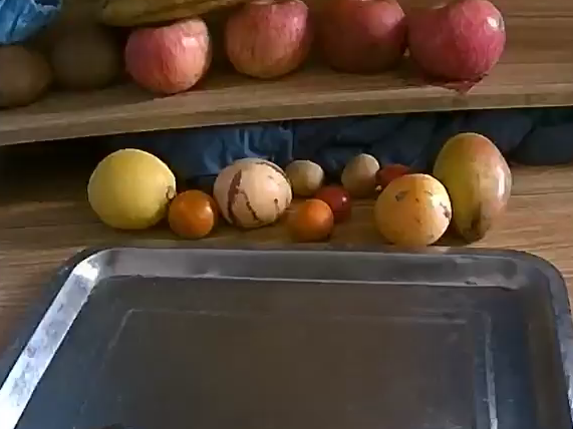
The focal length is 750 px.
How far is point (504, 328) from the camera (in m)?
0.410
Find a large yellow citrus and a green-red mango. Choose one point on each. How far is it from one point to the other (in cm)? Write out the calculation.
Large yellow citrus: pixel (128, 188), depth ≈ 47.9 cm
Green-red mango: pixel (473, 184), depth ≈ 47.2 cm
Difference in the image plane ≈ 22.7 cm
Depth difference = 47.9 - 47.2 = 0.7 cm
Total distance = √(difference in the image plane² + depth difference²) = √(22.7² + 0.7²) = 22.7 cm
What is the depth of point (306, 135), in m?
0.534
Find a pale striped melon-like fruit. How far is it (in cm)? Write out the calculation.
Location: (250, 192)
Edges: (217, 205), (288, 181)
Apparent span = √((288 - 217)² + (205 - 181)²) = 75 px
True span ≈ 5.0 cm
Distance = focal length × true span / apparent span = 750 × 5.0 / 75 = 50.0 cm
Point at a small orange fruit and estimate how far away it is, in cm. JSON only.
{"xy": [194, 212], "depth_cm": 48.2}
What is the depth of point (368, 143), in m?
0.546
